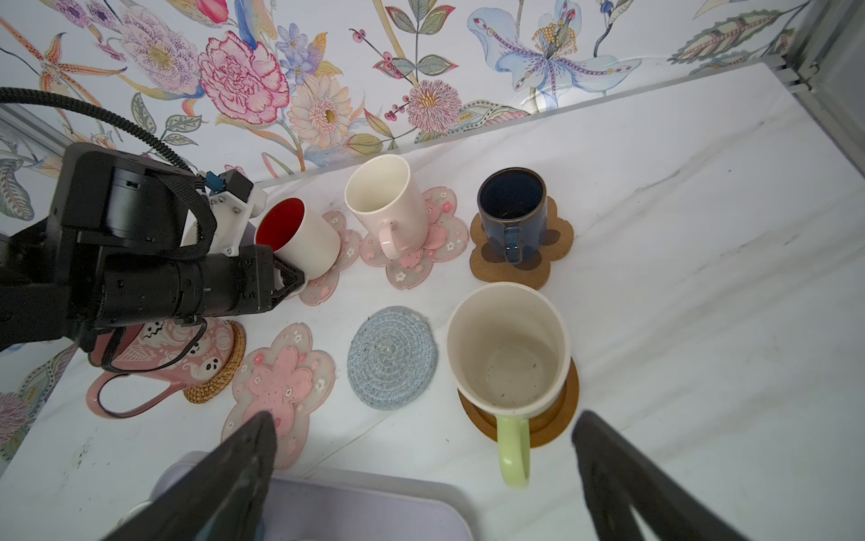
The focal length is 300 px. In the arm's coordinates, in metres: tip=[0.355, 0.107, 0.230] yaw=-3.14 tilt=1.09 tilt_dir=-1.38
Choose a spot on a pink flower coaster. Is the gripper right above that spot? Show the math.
Pink flower coaster: pixel (284, 378)
Going straight down, the gripper lands at: (501, 455)
Error right in the image ≈ -0.254 m
Error up in the image ≈ 0.082 m
Image right, in the arm's axes = (cos(yaw), sin(yaw)) = (cos(-3.14), sin(-3.14)) = (-1.000, -0.002)
Image up, in the arm's axes = (-sin(yaw), cos(yaw)) = (0.002, -1.000)
Move = error right * image right + error up * image up = -0.254 * (-1.000, -0.002) + 0.082 * (0.002, -1.000) = (0.254, -0.081) m
New position = tip + move = (0.355, 0.107) + (0.254, -0.081) = (0.609, 0.026) m
Length of the move = sqrt(0.254^2 + (-0.081)^2) = 0.267 m
Lined up (within 0.02 m)? 0.267 >= 0.02, so no
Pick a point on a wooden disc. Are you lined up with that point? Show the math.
Wooden disc: pixel (548, 425)
Going straight down, the gripper lands at: (501, 455)
Error right in the image ≈ 0.044 m
Error up in the image ≈ 0.020 m
Image right, in the arm's axes = (cos(yaw), sin(yaw)) = (cos(-3.14), sin(-3.14)) = (-1.000, -0.002)
Image up, in the arm's axes = (-sin(yaw), cos(yaw)) = (0.002, -1.000)
Move = error right * image right + error up * image up = 0.044 * (-1.000, -0.002) + 0.020 * (0.002, -1.000) = (-0.044, -0.020) m
New position = tip + move = (0.355, 0.107) + (-0.044, -0.020) = (0.311, 0.087) m
Length of the move = sqrt((-0.044)^2 + (-0.020)^2) = 0.048 m
Lined up (within 0.02 m)? 0.048 >= 0.02, so no
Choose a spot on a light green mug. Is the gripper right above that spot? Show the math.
Light green mug: pixel (509, 344)
Going straight down, the gripper lands at: (501, 455)
Error right in the image ≈ 0.023 m
Error up in the image ≈ 0.084 m
Image right, in the arm's axes = (cos(yaw), sin(yaw)) = (cos(-3.14), sin(-3.14)) = (-1.000, -0.002)
Image up, in the arm's axes = (-sin(yaw), cos(yaw)) = (0.002, -1.000)
Move = error right * image right + error up * image up = 0.023 * (-1.000, -0.002) + 0.084 * (0.002, -1.000) = (-0.023, -0.084) m
New position = tip + move = (0.355, 0.107) + (-0.023, -0.084) = (0.332, 0.023) m
Length of the move = sqrt((-0.023)^2 + (-0.084)^2) = 0.087 m
Lined up (within 0.02 m)? 0.087 >= 0.02, so no
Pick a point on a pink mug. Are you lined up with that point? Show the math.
Pink mug: pixel (383, 192)
Going straight down, the gripper lands at: (501, 455)
Error right in the image ≈ -0.096 m
Error up in the image ≈ 0.261 m
Image right, in the arm's axes = (cos(yaw), sin(yaw)) = (cos(-3.14), sin(-3.14)) = (-1.000, -0.002)
Image up, in the arm's axes = (-sin(yaw), cos(yaw)) = (0.002, -1.000)
Move = error right * image right + error up * image up = -0.096 * (-1.000, -0.002) + 0.261 * (0.002, -1.000) = (0.097, -0.261) m
New position = tip + move = (0.355, 0.107) + (0.097, -0.261) = (0.452, -0.154) m
Length of the move = sqrt(0.097^2 + (-0.261)^2) = 0.278 m
Lined up (within 0.02 m)? 0.278 >= 0.02, so no
